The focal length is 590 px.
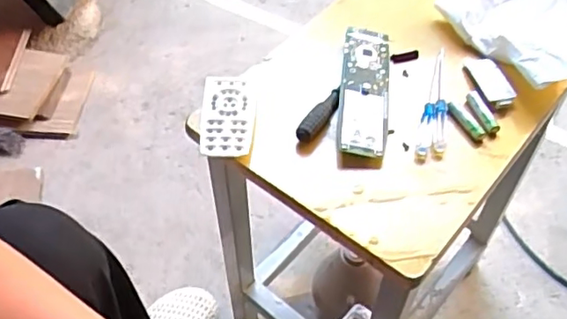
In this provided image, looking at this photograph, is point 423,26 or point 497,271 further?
point 497,271

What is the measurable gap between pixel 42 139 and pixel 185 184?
0.908ft

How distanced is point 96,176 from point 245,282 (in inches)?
15.76

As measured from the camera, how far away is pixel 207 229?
3.070ft

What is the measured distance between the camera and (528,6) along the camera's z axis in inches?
21.68

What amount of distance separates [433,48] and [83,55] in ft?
2.712

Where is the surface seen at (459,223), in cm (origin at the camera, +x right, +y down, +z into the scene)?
(13.0, 4.7, 43.6)

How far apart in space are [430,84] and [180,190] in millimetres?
580

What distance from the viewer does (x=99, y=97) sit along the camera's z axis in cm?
111.5

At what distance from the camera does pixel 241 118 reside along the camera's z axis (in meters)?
0.491

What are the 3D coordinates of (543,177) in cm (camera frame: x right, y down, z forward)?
(44.0, 3.1, 99.7)

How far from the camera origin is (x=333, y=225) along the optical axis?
0.436 meters

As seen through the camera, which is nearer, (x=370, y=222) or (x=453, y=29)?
(x=370, y=222)

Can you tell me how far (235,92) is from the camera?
1.654 feet

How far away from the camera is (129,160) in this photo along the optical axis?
3.400 ft

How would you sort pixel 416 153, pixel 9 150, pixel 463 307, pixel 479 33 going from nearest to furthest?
pixel 416 153 → pixel 479 33 → pixel 463 307 → pixel 9 150

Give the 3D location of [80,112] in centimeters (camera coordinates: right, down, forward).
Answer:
(-37.3, -8.7, 108.5)

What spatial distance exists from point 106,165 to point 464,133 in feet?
2.324

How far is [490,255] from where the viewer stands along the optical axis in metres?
0.897

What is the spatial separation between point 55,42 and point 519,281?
37.20 inches

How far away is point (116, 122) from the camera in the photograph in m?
1.076

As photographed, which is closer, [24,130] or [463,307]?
[463,307]

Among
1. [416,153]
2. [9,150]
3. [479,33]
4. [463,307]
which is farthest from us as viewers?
[9,150]
